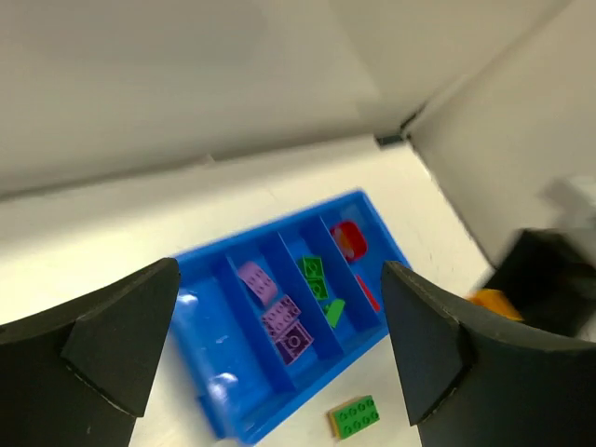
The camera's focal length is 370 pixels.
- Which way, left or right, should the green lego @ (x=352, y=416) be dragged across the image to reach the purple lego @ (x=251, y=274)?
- left
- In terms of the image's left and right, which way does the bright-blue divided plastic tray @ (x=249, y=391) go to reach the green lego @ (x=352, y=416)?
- right
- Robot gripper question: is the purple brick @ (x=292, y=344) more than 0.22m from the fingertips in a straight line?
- yes
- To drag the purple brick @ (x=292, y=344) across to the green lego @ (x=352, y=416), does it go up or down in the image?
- down
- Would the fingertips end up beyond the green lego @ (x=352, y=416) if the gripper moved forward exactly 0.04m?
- yes
